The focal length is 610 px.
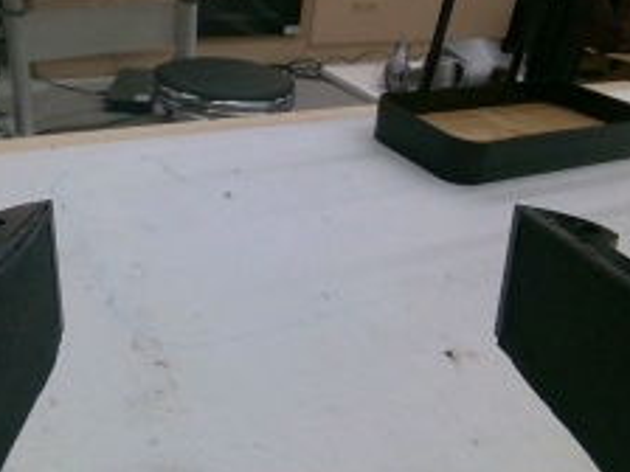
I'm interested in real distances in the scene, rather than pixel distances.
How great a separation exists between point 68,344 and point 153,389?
0.041 metres

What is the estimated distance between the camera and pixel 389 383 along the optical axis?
0.242 m

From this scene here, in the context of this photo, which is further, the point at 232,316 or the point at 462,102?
the point at 462,102

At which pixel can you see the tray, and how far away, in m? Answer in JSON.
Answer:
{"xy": [524, 150], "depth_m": 0.415}

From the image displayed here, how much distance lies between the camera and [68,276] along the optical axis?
26.5 cm

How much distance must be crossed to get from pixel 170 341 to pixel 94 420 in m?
0.048

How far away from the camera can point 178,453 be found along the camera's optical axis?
0.197 m

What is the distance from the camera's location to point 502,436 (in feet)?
0.750

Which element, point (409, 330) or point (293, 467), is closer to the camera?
point (293, 467)

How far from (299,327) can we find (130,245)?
9.6cm

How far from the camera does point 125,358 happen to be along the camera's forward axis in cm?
22.9

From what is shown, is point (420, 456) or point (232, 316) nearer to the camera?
point (420, 456)

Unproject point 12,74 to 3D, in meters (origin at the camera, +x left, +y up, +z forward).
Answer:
(0.846, 0.454, 1.589)

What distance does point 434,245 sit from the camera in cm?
33.6

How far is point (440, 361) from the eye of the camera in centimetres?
25.8

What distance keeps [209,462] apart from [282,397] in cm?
3.9

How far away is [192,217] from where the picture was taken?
324mm

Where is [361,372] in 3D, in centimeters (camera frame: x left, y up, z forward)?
(-1.7, -5.3, 24.5)
